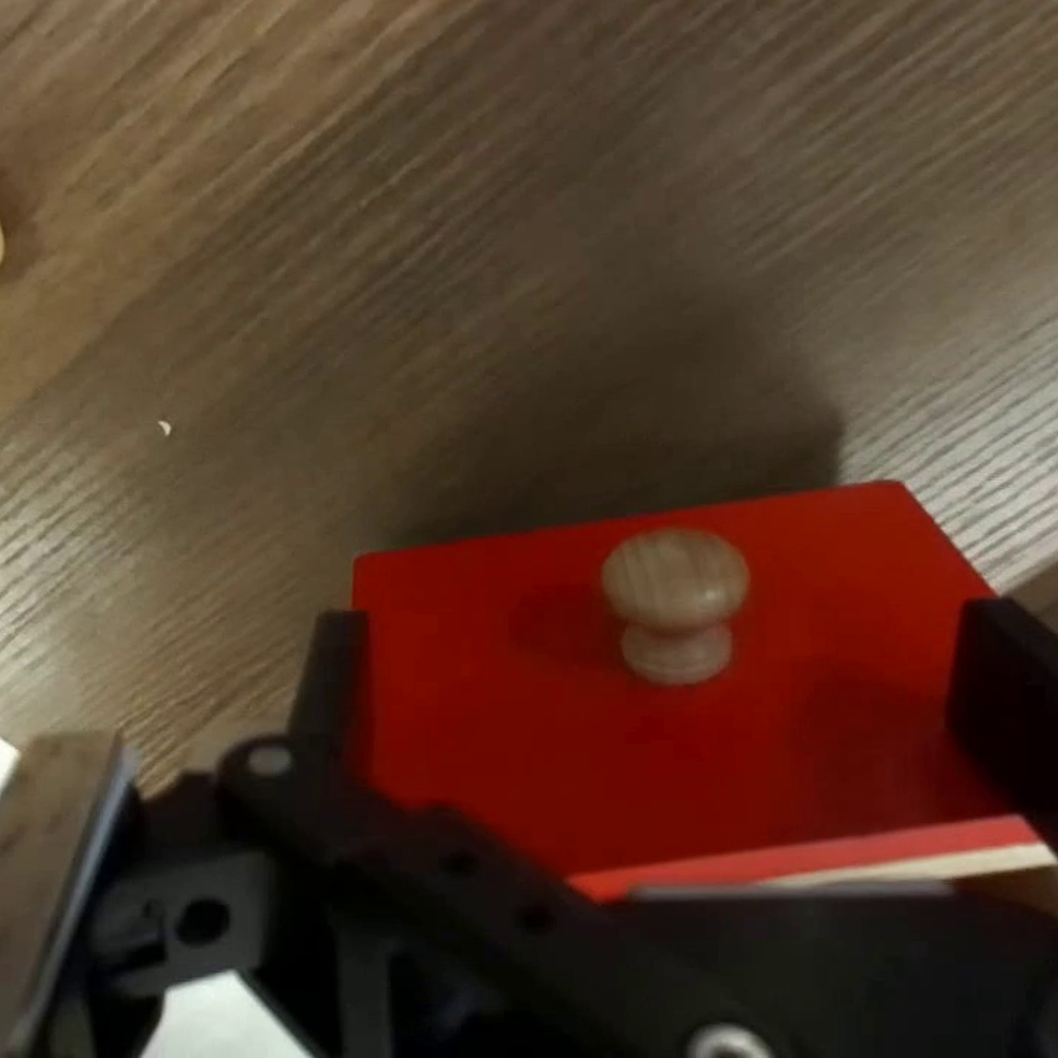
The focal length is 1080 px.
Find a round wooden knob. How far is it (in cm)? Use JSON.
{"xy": [678, 567], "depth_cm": 17.4}
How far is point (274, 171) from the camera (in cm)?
20.7
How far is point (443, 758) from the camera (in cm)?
16.8
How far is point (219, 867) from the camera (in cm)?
11.1
